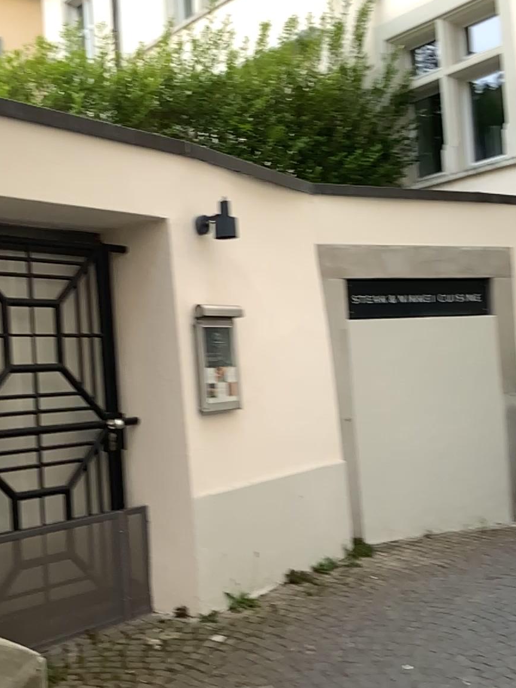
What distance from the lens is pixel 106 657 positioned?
438cm

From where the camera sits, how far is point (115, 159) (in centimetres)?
480

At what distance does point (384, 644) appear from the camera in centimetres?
451

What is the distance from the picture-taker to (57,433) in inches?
195

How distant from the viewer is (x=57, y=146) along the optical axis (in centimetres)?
447

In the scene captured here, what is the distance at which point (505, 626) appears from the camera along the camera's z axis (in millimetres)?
4678

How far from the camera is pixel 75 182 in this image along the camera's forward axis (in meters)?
4.54
